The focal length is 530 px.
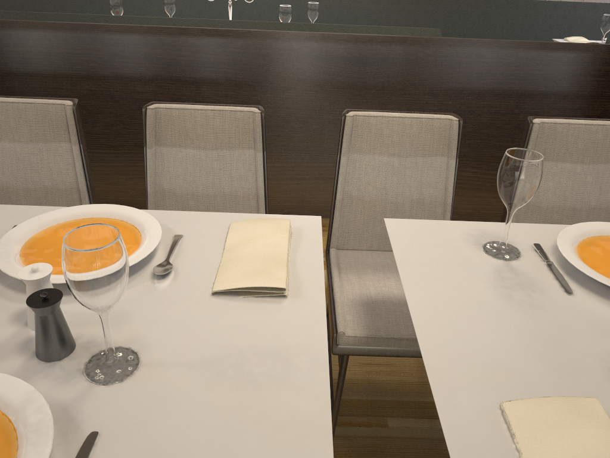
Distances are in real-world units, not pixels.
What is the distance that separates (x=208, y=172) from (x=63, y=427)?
101cm

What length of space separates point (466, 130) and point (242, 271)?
77.9 inches

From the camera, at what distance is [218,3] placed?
447 centimetres

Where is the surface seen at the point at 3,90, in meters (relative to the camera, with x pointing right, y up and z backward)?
(-1.49, 0.57, -2.61)

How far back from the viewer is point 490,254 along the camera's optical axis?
3.79 feet

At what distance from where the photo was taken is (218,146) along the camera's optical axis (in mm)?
1609

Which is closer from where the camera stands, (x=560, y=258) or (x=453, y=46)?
(x=560, y=258)

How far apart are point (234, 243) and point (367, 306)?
48 centimetres

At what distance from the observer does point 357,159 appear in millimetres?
1632

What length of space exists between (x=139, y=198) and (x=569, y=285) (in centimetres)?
232

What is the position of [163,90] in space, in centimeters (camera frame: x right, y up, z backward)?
(-70, 57, -261)

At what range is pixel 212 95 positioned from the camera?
2.61 m

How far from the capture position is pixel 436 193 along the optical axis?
1672 mm

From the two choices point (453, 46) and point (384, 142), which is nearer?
point (384, 142)

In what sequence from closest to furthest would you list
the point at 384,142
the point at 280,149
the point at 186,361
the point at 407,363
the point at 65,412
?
the point at 65,412 < the point at 186,361 < the point at 384,142 < the point at 407,363 < the point at 280,149

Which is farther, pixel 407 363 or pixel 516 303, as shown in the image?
pixel 407 363

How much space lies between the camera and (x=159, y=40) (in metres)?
2.50

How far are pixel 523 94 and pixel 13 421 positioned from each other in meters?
2.55

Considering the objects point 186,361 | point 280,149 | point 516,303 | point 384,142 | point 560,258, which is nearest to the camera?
point 186,361

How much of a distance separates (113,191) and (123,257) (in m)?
2.27

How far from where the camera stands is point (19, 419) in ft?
2.26

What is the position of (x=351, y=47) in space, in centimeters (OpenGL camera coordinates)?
(22, 76, -251)

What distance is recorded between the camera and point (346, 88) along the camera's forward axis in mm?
2598
